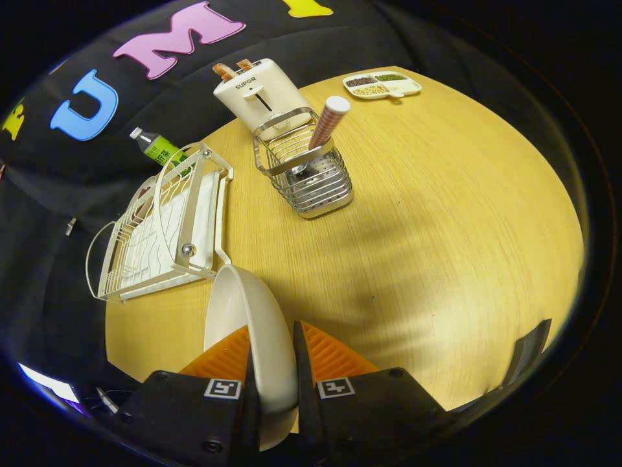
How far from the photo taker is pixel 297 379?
7.5cm

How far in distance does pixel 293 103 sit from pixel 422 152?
230 millimetres

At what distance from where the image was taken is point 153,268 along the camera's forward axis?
1.097 ft

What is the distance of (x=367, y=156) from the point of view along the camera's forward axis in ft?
0.883

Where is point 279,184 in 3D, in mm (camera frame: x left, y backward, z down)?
(30, -202, -55)

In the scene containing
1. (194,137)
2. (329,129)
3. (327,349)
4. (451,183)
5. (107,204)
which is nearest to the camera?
(327,349)

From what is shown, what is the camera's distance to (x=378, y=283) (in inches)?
7.48

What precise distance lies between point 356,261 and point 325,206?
0.074 meters

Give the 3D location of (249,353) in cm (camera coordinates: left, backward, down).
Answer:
(3.0, -9.0, 7.1)

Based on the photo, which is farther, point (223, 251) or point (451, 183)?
point (223, 251)

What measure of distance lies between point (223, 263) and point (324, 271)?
145mm

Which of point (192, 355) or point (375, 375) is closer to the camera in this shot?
point (375, 375)

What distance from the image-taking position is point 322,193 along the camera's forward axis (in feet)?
0.700

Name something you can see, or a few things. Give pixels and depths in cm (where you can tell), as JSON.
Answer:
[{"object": "wooden table", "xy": [443, 226], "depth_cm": 18.8}, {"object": "white toaster", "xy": [261, 95], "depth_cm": 26.6}, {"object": "green-labelled bottle", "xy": [158, 148], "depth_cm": 35.2}, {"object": "wire basket", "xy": [310, 176]}, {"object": "white wire dish rack", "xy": [165, 226]}, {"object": "spoon", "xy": [328, 122], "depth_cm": 11.8}]

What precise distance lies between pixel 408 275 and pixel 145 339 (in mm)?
468

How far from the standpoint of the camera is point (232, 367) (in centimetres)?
7.5

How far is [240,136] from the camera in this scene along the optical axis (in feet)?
1.463

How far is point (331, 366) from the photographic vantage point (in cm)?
8.1
